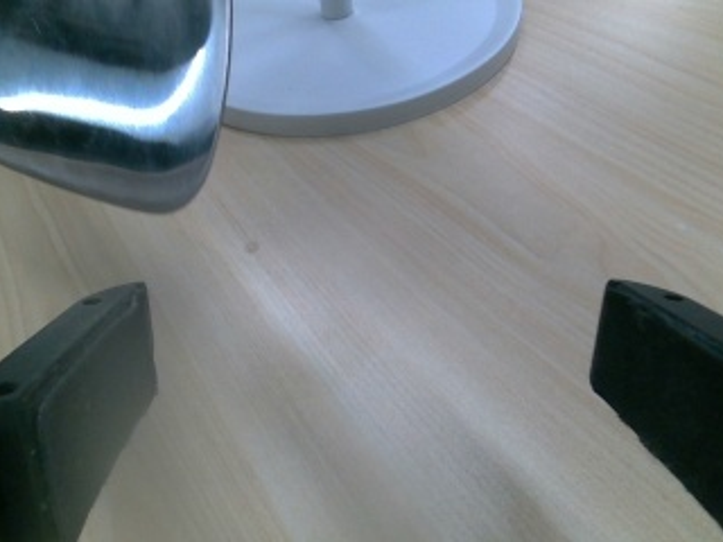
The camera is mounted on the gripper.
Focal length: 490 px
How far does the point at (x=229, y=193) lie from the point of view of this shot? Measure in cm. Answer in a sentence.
In this image, the depth of the point at (x=229, y=193) is roughly 21.9 centimeters.
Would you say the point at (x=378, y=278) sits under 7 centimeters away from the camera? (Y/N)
N
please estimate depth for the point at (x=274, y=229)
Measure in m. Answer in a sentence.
The camera is separated from the point at (x=274, y=229) by 0.203 meters.
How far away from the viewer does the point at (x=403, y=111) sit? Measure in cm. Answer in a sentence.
From the viewpoint of this photo, the point at (x=403, y=111) is 23.4 centimeters away.
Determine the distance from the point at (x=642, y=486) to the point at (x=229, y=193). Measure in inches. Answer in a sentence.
Going straight from the point at (x=642, y=486) to the point at (x=229, y=193) covers 7.2 inches.
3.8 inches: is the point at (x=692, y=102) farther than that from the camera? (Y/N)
Y
